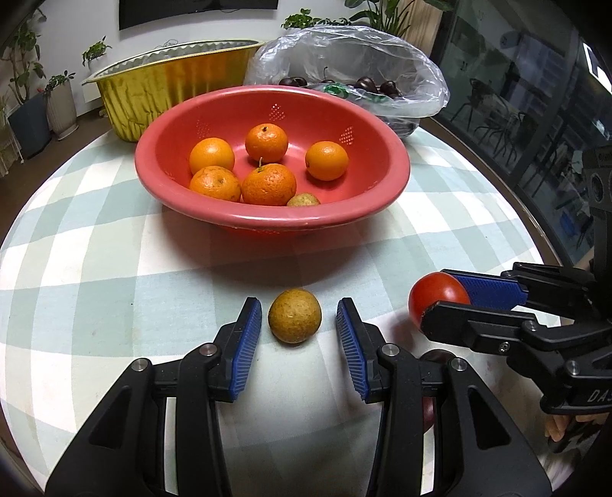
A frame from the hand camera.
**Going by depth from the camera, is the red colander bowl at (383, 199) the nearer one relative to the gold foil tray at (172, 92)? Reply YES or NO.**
YES

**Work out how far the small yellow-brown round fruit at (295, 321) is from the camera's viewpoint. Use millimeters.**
107 mm

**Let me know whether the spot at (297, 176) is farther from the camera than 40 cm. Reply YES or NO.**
NO

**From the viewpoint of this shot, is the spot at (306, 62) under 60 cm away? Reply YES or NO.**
YES

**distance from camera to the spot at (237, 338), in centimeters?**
8.6 cm

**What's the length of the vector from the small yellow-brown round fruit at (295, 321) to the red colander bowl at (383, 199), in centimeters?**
7.5 cm

